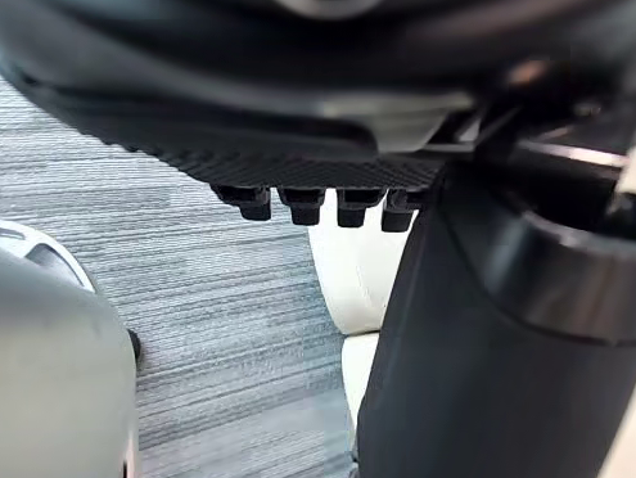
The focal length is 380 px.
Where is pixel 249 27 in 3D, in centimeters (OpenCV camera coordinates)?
(-0.7, -2.2, 4.2)

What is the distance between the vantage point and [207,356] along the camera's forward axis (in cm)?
60.6

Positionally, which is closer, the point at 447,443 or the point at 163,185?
the point at 447,443

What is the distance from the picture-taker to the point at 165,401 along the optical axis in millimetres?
574

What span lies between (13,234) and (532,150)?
26.36 inches

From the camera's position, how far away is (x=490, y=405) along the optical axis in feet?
0.143

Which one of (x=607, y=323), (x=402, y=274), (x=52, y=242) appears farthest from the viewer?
(x=52, y=242)

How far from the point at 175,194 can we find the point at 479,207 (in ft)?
2.123

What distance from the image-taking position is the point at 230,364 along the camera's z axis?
0.616m

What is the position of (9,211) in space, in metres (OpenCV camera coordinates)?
(-0.423, -0.037, 0.553)

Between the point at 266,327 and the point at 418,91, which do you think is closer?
the point at 418,91

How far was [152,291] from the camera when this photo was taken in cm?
59.8

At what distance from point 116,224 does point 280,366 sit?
0.341m

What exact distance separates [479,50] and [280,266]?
2.105 ft

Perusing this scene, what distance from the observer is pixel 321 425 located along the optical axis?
2.103 ft

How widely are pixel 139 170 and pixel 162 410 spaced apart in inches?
14.60

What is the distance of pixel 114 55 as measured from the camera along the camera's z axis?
4.6cm

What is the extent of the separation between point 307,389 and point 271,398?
0.206 ft

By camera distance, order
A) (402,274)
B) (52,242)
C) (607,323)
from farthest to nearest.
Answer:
1. (52,242)
2. (402,274)
3. (607,323)

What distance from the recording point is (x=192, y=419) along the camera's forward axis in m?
0.581

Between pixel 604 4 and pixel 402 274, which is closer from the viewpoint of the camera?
pixel 604 4

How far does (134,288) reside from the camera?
0.589m

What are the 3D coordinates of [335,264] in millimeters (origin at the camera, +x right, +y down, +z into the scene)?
(25, 35, 522)
